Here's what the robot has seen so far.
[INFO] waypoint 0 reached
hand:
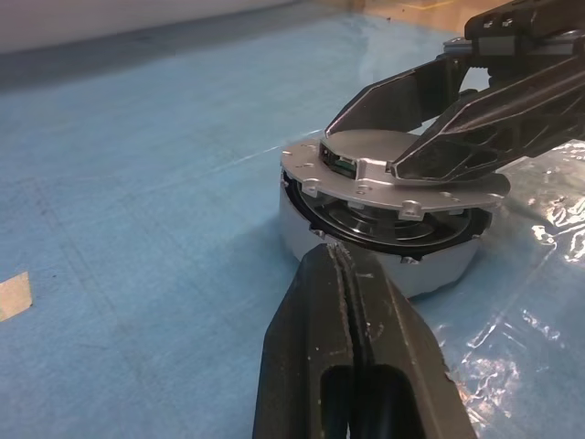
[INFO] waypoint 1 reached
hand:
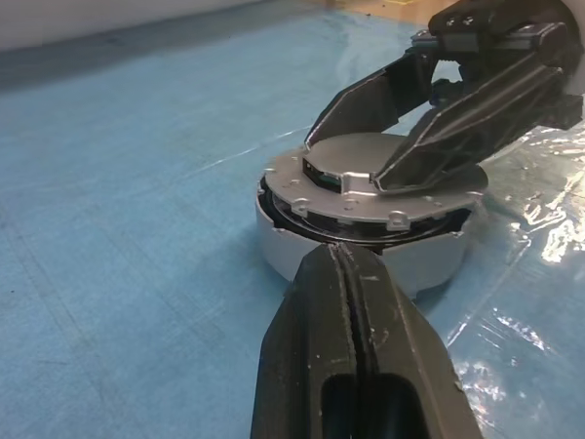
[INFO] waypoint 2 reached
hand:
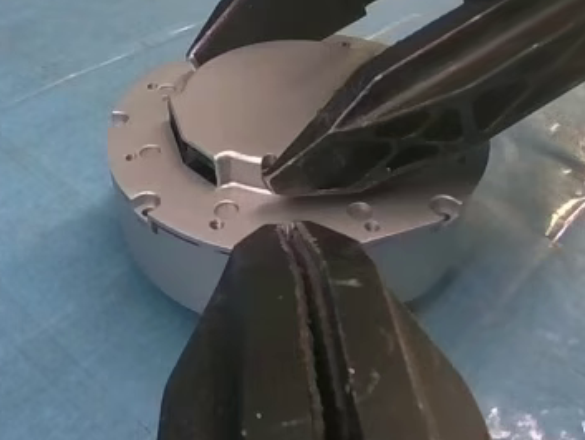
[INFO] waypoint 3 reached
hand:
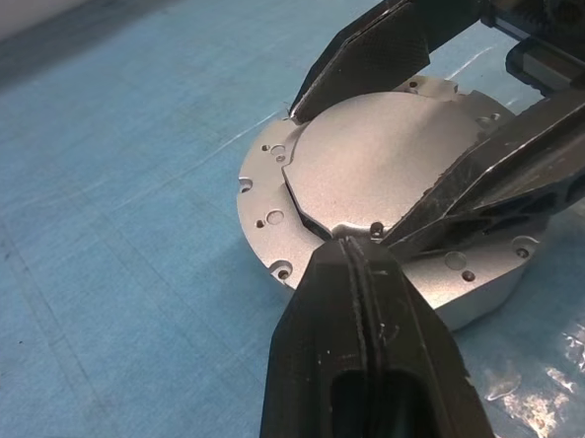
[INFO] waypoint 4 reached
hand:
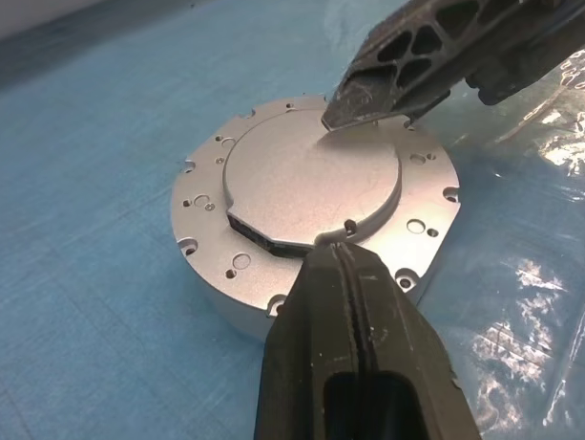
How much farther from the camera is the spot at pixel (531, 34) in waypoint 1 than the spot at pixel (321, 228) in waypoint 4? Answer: 3.2 cm
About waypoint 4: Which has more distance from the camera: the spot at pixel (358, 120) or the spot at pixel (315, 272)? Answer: The spot at pixel (358, 120)
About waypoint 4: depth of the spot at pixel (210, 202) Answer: Roughly 12.9 cm
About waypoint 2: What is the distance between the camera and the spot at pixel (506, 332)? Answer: Roughly 16.5 cm
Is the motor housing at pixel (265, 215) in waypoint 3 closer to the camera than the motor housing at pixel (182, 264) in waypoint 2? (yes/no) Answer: Yes
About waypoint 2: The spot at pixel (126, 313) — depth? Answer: Roughly 16.4 cm
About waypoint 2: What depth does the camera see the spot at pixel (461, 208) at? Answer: Roughly 14.4 cm
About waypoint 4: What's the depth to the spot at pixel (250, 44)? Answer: Roughly 32.8 cm
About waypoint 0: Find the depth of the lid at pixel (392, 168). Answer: Roughly 12.4 cm
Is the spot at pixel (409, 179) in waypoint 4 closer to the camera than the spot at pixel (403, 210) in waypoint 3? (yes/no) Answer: No
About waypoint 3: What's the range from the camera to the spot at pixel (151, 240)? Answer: Roughly 18.1 cm
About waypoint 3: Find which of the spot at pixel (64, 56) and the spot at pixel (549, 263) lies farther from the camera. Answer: The spot at pixel (64, 56)
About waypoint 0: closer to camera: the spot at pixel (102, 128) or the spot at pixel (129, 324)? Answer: The spot at pixel (129, 324)
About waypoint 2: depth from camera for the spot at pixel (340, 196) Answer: Roughly 14.2 cm
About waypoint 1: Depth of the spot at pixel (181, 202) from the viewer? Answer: Roughly 22.6 cm
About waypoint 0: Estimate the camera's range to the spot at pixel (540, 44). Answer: Roughly 13.4 cm
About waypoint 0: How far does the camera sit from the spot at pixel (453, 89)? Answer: Roughly 18.0 cm
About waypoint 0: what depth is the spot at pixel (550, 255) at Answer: Roughly 17.4 cm
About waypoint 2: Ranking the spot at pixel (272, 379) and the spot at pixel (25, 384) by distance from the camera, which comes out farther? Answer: The spot at pixel (25, 384)
